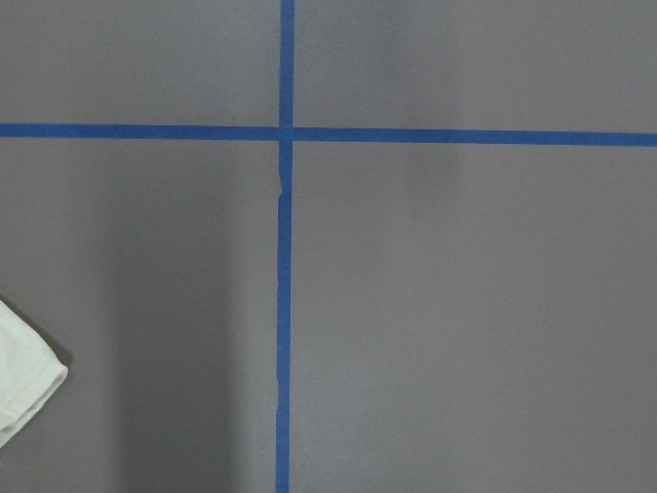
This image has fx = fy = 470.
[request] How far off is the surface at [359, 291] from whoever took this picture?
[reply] Its depth is about 14.0 inches.
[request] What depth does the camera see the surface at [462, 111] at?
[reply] Somewhere near 14.1 inches.
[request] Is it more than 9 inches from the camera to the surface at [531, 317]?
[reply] yes
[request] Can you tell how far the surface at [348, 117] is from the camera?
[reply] Depth: 13.9 inches.
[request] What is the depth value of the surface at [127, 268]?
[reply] The camera is 13.7 inches from the surface at [127, 268].
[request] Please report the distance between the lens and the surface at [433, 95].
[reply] Depth: 14.0 inches.
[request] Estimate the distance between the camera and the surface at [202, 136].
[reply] Looks like 13.7 inches.
